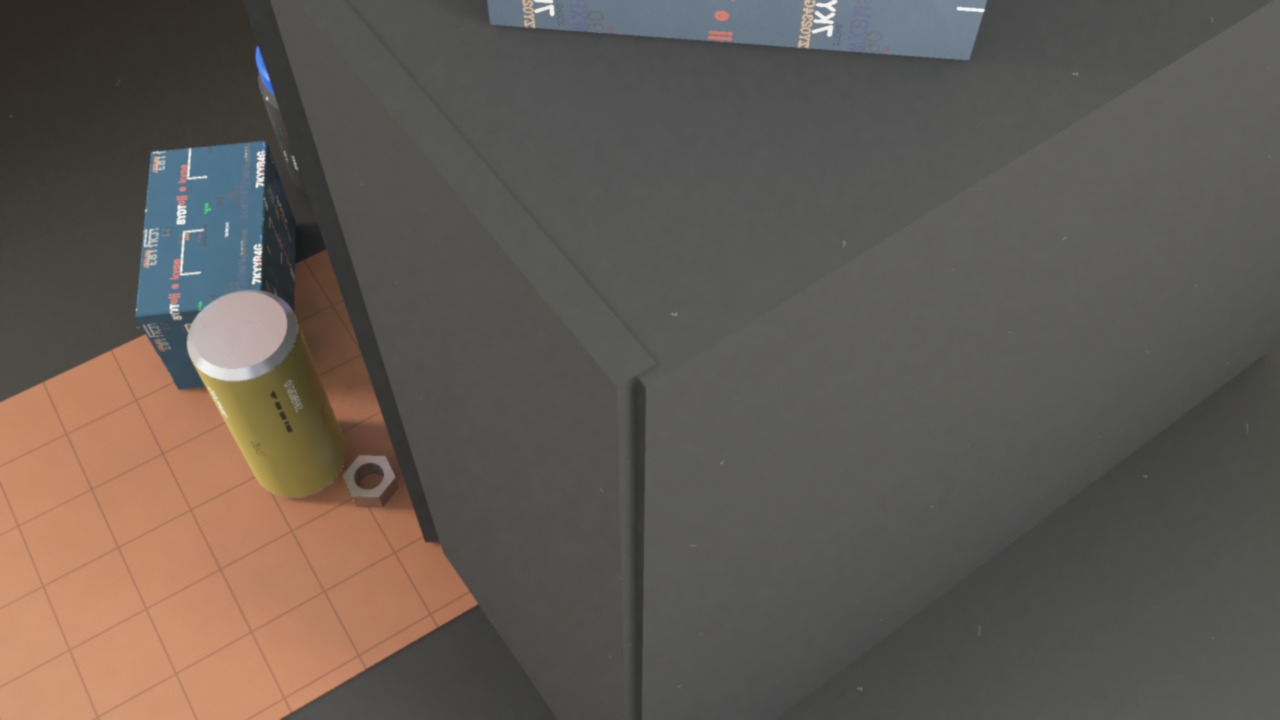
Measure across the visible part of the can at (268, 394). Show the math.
True size ≈ 5.1 cm
Edges: (223, 417), (316, 371)
Size in pixels = √((316 − 223)² + (417 − 371)²) = 104 px
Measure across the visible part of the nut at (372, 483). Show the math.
True size ≈ 3.3 cm
Edges: (359, 455), (382, 506)
Size in pixels = √((382 − 359)² + (506 − 455)²) = 56 px
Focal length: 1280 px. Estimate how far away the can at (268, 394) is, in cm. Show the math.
Distance from the camera = focal length × true size ÷ size in pixels = 1280 × 5.1 ÷ 104 = 62.8 cm
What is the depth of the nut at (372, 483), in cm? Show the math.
Distance from the camera = focal length × true size ÷ size in pixels = 1280 × 3.3 ÷ 56 = 75.4 cm
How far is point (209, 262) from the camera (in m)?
0.71
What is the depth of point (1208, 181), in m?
0.43
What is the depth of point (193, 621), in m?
0.68
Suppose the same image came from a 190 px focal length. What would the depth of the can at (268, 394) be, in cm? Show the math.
Distance from the camera = focal length × true size ÷ size in pixels = 190 × 5.1 ÷ 104 = 9.3 cm
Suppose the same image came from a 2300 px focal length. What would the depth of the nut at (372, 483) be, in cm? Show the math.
Distance from the camera = focal length × true size ÷ size in pixels = 2300 × 3.3 ÷ 56 = 135.5 cm
